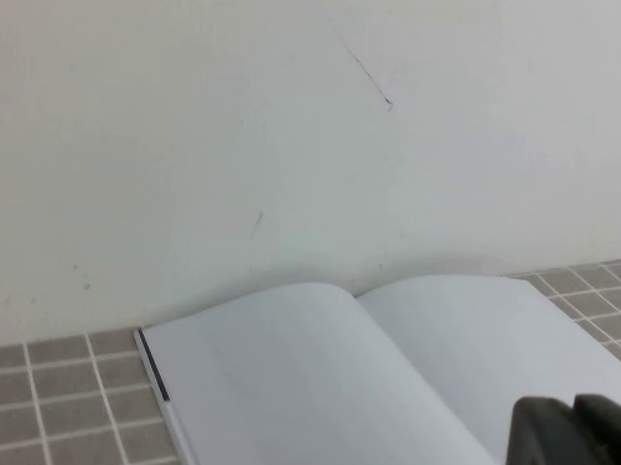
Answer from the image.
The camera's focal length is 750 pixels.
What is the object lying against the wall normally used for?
It is normally used for writing or drawing in, or for reading.

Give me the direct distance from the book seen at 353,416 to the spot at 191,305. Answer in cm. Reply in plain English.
roughly 17.0 cm

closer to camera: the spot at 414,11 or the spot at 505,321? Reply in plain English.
The spot at 414,11 is the nearer one.

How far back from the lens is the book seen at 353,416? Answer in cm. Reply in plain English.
Approximately 54.7 cm.

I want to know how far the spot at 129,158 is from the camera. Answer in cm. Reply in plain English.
The depth is 52.0 cm.

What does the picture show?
An open book with blank pages lies on a tiled surface against a scuffed white wall, with a dark gripper tip at the bottom right corner.

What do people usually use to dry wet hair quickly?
A hair dryer

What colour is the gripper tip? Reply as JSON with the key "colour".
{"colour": "black"}

